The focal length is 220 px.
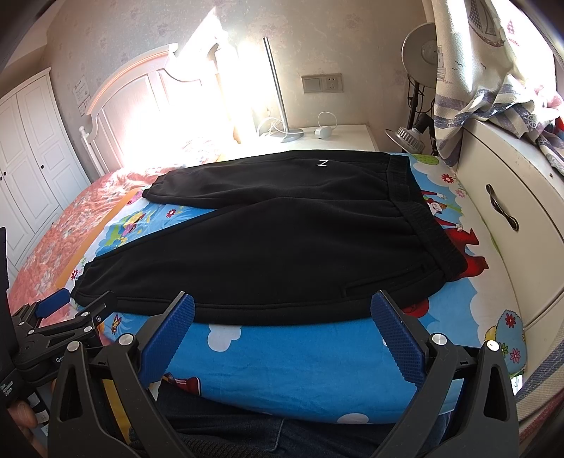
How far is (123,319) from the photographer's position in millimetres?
309

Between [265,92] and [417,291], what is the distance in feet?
3.212

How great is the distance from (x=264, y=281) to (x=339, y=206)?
0.179 metres

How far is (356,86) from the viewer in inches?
28.88

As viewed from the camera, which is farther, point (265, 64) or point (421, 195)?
point (265, 64)

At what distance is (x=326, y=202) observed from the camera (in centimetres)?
38.0

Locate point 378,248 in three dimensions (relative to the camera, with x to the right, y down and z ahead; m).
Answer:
(0.137, 0.021, 0.295)

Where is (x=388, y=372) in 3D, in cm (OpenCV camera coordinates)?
(12.0, 15.9, 19.2)

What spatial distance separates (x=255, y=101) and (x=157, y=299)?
3.074 ft

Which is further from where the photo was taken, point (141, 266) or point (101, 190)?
point (101, 190)

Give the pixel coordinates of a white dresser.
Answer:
(510, 211)

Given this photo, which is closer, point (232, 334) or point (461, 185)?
point (232, 334)

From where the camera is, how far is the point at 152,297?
32.4 cm

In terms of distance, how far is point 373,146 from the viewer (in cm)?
65.6

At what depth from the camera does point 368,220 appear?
0.322 m

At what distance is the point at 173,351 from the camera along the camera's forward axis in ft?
0.266

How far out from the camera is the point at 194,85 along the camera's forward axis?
81.1 centimetres

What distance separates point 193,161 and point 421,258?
0.823 meters
